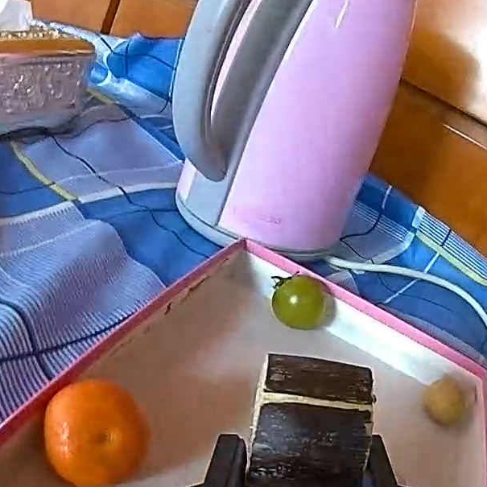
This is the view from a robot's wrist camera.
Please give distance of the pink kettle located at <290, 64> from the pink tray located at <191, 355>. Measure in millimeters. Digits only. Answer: 196
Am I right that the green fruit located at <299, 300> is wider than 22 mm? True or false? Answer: true
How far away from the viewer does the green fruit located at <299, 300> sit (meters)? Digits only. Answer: 0.30
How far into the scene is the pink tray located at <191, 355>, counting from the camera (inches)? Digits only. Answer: 10
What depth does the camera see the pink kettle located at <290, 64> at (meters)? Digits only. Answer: 0.29
